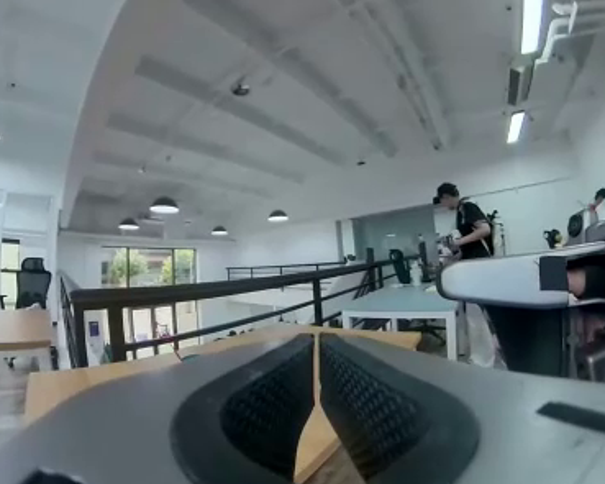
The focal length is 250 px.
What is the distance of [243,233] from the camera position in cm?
785.6

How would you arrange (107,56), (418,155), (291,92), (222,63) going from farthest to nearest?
(418,155), (291,92), (222,63), (107,56)

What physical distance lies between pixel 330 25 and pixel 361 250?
552.4cm

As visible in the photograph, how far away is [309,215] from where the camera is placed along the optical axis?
7.353m

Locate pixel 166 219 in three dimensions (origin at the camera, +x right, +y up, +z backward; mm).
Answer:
(-4063, 605, -6926)

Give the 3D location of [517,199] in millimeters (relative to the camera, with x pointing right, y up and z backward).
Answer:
(4763, 813, -4343)

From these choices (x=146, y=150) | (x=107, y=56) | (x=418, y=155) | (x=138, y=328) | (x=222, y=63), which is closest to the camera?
(x=107, y=56)

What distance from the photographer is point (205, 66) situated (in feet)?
9.364

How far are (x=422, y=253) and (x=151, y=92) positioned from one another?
20.473ft

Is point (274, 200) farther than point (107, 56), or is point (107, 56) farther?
point (274, 200)

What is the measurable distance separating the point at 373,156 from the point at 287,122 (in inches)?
111.49

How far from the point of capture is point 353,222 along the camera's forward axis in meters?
6.852

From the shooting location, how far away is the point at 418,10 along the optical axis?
1807mm

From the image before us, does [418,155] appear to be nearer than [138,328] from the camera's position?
Yes

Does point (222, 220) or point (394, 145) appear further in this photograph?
point (222, 220)

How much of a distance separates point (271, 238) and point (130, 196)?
4508mm

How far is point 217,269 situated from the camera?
7.840 m

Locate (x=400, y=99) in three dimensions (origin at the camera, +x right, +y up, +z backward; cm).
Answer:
(174.2, 250.7, -373.3)

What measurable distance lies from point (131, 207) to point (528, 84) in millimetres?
9343

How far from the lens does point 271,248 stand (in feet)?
24.859

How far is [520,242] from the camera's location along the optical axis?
4.374 metres

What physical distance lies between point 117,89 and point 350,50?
2784 mm

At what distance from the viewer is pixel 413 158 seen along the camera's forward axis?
5.724 metres
